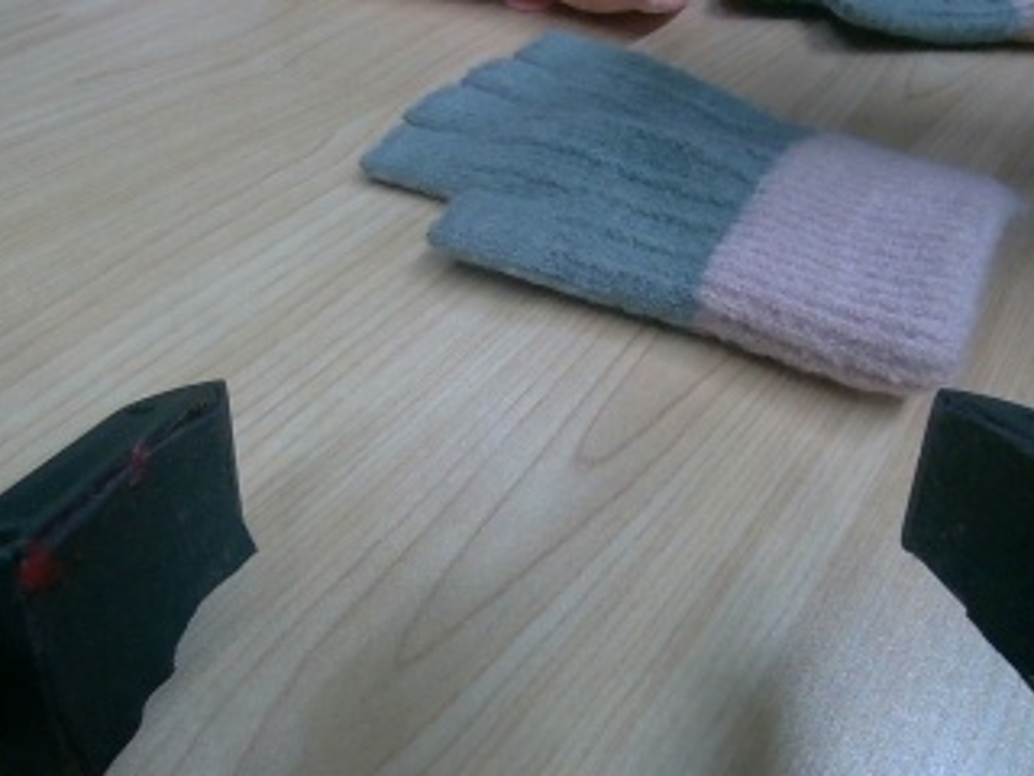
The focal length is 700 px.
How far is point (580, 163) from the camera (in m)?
0.181
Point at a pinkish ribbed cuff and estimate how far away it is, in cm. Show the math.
Pixel: (851, 260)
Edge pixels: (737, 220), (976, 300)
Size in pixels = sqrt((976 - 737)**2 + (300 - 220)**2) = 252 px
Actual size ~ 5.2 cm
Depth = focal length * actual size / size in pixels = 700 * 5.2 / 252 = 14.4 cm
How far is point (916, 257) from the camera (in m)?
0.151
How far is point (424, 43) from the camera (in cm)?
25.8
